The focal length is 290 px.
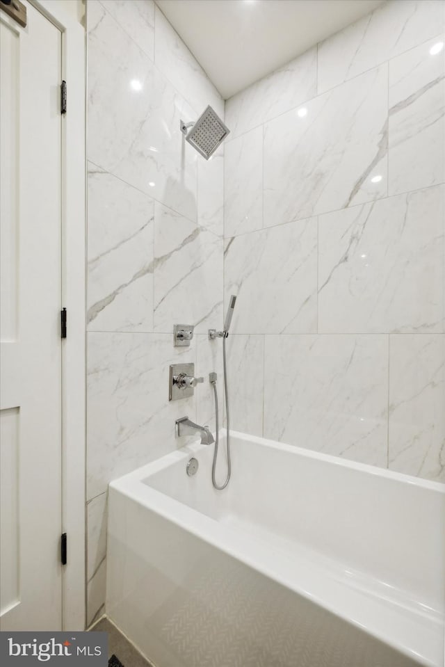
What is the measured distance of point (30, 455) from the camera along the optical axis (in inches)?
35.6

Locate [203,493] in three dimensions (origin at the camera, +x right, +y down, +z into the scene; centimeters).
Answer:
(-10, 83, 148)

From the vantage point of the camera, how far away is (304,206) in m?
1.49

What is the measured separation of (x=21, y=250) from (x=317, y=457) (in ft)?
4.84

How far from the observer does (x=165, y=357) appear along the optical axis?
1369mm

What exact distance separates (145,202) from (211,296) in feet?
2.04

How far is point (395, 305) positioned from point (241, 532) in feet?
4.42

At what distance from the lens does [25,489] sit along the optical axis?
89 centimetres

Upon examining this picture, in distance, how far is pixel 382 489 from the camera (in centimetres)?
122

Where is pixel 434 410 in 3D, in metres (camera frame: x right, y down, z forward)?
(0.86, 0.31, 1.16)

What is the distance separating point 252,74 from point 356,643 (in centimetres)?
238

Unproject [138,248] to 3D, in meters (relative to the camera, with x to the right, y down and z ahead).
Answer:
(-0.36, -0.36, 1.22)

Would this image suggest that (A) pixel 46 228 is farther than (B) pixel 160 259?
No

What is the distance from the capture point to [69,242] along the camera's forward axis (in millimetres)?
979

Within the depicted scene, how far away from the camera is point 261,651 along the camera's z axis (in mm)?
728

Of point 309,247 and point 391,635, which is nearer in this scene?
point 391,635

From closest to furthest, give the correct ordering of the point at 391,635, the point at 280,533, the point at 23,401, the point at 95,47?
the point at 391,635 → the point at 23,401 → the point at 95,47 → the point at 280,533

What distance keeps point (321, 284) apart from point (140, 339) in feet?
2.99

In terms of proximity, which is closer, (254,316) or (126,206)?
(126,206)

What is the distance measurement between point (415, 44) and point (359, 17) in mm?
345

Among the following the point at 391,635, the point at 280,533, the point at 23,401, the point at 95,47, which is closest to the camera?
the point at 391,635

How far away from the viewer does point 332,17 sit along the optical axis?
4.40ft

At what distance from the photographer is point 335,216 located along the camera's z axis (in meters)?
1.39
